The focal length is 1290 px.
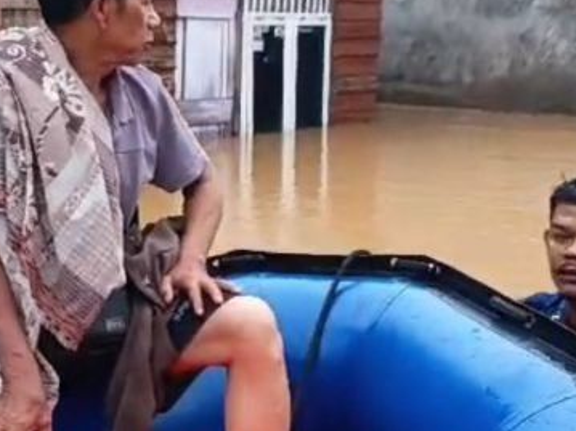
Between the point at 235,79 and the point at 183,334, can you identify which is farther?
the point at 235,79

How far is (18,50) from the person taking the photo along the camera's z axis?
6.61 feet

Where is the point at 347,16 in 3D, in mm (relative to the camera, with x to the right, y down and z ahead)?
(625, -2128, 14061)

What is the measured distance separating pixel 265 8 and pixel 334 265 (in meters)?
10.2

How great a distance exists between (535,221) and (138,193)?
18.8 feet

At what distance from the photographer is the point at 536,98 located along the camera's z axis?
16.8m

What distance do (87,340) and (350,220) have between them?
5629 mm

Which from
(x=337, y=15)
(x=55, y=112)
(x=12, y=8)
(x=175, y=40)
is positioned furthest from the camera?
(x=337, y=15)

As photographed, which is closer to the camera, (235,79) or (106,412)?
(106,412)

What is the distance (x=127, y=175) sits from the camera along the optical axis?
7.33 feet

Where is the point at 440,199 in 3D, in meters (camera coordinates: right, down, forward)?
(0.99, -0.10, 8.61)

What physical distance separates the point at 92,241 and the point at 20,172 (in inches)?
6.6

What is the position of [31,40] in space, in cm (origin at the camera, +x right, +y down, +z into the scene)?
(-41, -28, 205)

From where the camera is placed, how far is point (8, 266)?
1.98 metres

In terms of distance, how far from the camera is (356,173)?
9961mm

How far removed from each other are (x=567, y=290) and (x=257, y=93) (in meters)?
10.6

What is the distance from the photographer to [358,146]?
12005 millimetres

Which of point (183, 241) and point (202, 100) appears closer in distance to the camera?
point (183, 241)

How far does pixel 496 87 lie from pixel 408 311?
14665 mm

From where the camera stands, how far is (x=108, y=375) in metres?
2.31

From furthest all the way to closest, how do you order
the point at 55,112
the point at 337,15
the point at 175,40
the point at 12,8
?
1. the point at 337,15
2. the point at 175,40
3. the point at 12,8
4. the point at 55,112

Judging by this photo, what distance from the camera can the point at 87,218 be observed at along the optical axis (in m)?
2.02

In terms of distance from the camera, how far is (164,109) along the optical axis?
236 cm
